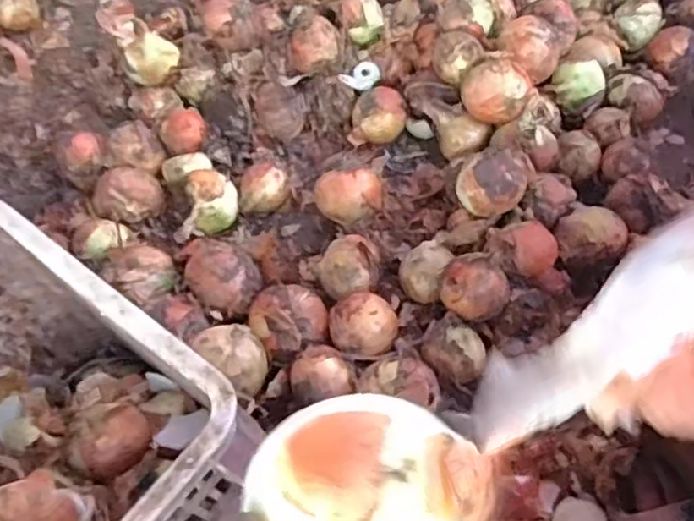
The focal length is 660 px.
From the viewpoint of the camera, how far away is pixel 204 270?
0.795m

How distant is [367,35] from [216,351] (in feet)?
1.772

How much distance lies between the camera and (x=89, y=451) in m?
0.663

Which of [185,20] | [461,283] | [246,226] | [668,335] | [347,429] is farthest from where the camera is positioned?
[185,20]

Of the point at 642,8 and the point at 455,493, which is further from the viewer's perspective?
the point at 642,8

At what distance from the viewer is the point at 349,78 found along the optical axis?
3.235 ft

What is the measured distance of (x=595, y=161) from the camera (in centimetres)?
85.1

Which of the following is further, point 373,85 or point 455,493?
point 373,85

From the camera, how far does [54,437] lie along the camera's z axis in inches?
27.41

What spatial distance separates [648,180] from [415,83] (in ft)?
1.170

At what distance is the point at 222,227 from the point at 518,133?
40.6 centimetres

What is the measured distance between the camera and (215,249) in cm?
80.2

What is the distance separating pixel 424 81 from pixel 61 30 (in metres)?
0.665

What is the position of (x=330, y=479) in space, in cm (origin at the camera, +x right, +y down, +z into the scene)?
(-0.5, 7.3, 22.0)

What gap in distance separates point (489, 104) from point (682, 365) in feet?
2.263

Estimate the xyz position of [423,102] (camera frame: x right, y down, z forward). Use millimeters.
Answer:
(110, -221, 924)

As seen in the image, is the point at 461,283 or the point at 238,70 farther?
the point at 238,70

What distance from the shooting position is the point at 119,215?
89.6cm

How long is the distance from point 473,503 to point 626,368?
7.1 centimetres

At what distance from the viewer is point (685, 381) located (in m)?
0.207

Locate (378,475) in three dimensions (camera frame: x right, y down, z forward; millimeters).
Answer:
(11, 73, 221)

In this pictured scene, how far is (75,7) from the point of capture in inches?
49.19

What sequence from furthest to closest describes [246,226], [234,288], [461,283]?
[246,226], [234,288], [461,283]
